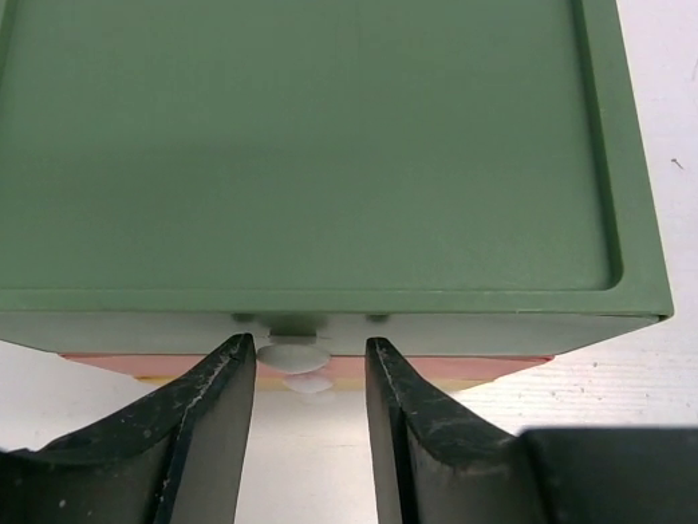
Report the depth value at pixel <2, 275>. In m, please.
0.124m
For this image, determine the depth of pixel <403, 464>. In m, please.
0.081m
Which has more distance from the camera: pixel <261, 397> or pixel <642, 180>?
Pixel <261, 397>
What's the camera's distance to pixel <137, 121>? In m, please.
0.138m
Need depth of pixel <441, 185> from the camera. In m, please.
0.134m
